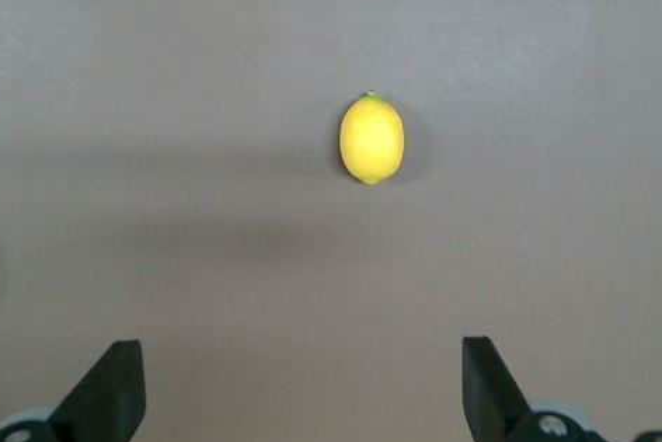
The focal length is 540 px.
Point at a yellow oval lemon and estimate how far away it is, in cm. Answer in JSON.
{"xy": [372, 138], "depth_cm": 51.6}
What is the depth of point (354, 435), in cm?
61.1
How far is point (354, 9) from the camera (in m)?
0.563
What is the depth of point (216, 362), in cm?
60.9
